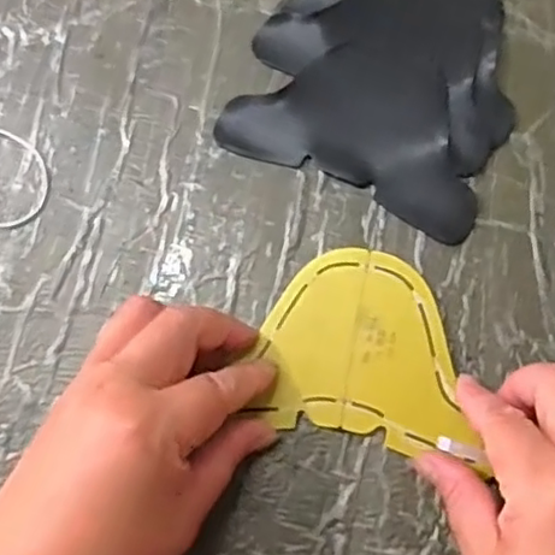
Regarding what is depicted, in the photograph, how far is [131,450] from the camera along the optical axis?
0.942 feet

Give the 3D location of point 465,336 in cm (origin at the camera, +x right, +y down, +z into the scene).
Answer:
(9.0, 2.7, 35.7)

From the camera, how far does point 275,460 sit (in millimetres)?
353

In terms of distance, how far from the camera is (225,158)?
1.272ft

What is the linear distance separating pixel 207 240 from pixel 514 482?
0.18m

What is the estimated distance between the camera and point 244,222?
0.38m

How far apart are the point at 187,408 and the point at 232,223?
0.11 m

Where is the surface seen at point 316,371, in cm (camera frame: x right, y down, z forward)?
(1.9, 4.3, 35.8)

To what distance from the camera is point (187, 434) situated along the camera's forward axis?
0.989 feet

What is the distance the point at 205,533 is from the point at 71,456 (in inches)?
3.33

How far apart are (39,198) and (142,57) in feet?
0.31

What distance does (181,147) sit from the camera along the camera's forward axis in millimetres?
393

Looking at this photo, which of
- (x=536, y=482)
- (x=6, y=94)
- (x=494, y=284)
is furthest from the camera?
(x=6, y=94)

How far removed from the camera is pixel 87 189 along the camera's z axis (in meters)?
0.39

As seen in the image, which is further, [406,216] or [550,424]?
[406,216]

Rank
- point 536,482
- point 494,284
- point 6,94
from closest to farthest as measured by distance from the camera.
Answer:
1. point 536,482
2. point 494,284
3. point 6,94

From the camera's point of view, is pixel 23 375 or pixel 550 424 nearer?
pixel 550 424

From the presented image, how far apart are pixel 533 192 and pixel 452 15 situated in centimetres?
10.7

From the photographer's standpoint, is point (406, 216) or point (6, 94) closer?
point (406, 216)

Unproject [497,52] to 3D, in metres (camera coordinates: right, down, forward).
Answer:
(0.120, -0.122, 0.382)

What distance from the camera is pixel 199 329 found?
32.3 centimetres

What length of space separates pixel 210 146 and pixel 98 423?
160 mm

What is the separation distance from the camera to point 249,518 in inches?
13.72
